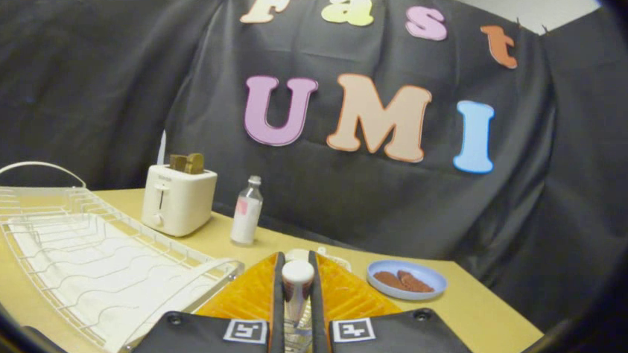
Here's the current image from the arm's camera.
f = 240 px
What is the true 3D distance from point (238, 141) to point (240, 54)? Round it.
48 centimeters
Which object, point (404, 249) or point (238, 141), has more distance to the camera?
point (238, 141)
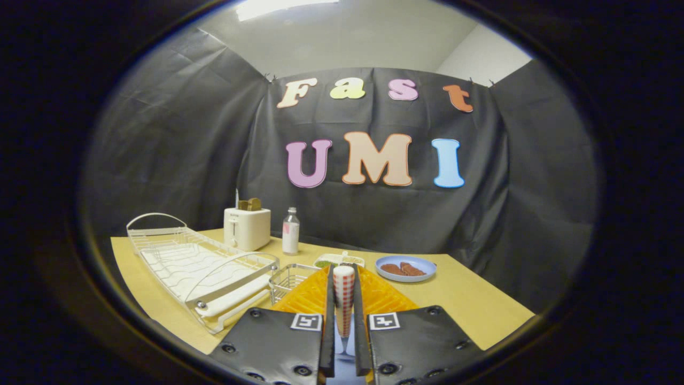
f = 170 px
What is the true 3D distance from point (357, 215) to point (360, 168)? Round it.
28 centimeters
